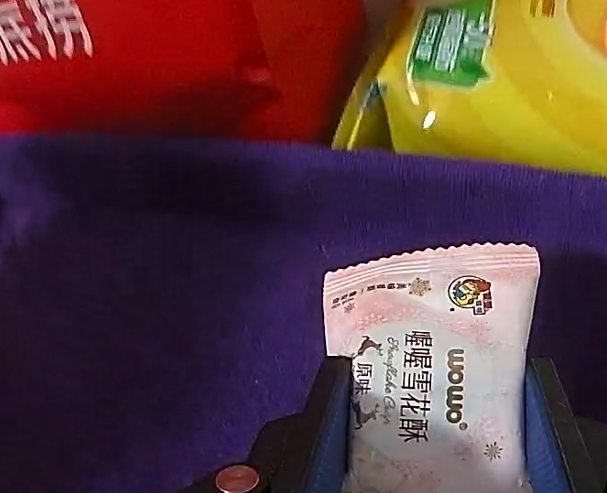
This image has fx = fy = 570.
distance from camera to the yellow chip bag located at (591, 83) (centimetres)?
Approximately 16.8cm

Can you tell if point (203, 115) is more than 8cm away from the camera? Reply YES or NO.
YES

How much depth separates point (510, 285) from point (82, 380) (centimetres)?
Approximately 7.7cm

Along the viewing direction, how far away is point (130, 91) (centimetres)?
Approximately 19.6cm

At what distance from the camera does point (554, 197) appear (centimetres)?
Approximately 15.6cm

how far away is point (365, 47) from the camera in this shot
Give it in centimetres.
Approximately 26.1cm

